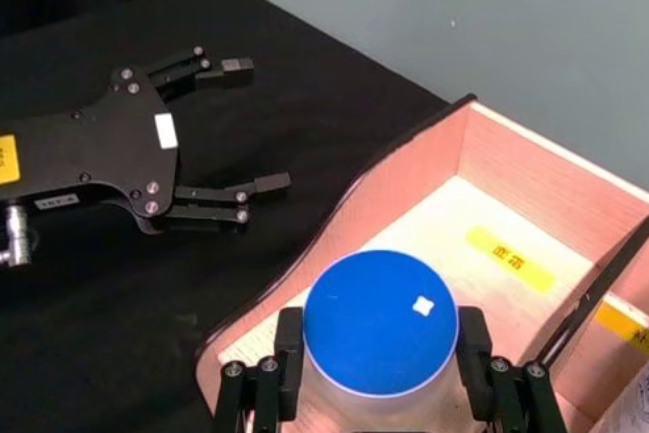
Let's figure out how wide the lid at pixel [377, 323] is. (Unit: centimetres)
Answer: 5
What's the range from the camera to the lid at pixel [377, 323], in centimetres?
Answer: 15
